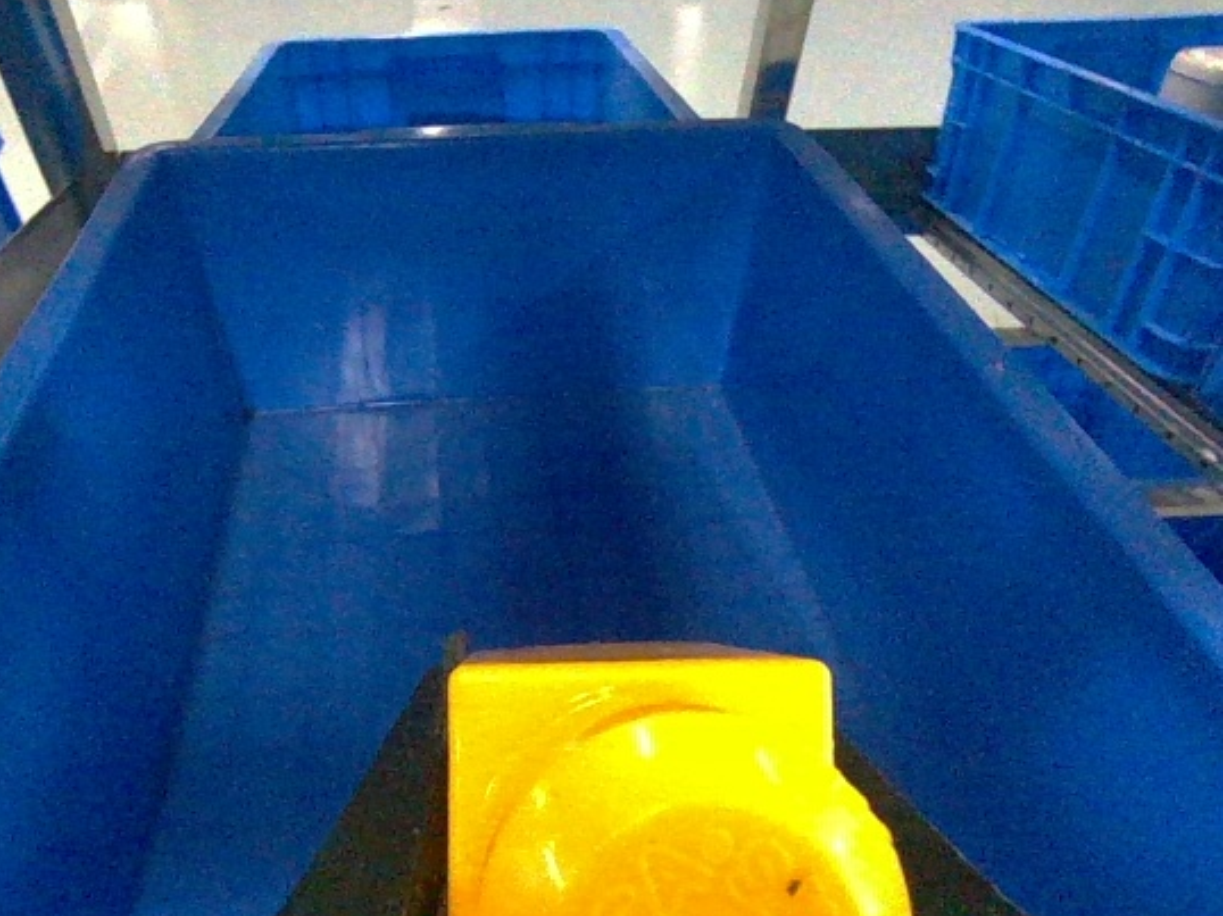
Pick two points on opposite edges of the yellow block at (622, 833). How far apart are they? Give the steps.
Physical span ≈ 3.1 cm
Endpoints: (448, 833), (887, 833)
Span in the image = 887 - 448 = 439 px
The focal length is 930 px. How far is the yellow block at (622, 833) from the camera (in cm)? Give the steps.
Depth = focal length × physical span / span in the image = 930 × 3.1 / 439 = 6.6 cm
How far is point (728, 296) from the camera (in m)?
0.56
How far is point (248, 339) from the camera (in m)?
0.56
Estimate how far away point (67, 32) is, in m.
0.81
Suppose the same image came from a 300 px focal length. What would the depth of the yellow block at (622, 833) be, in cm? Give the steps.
Depth = focal length × physical span / span in the image = 300 × 3.1 / 439 = 2.1 cm
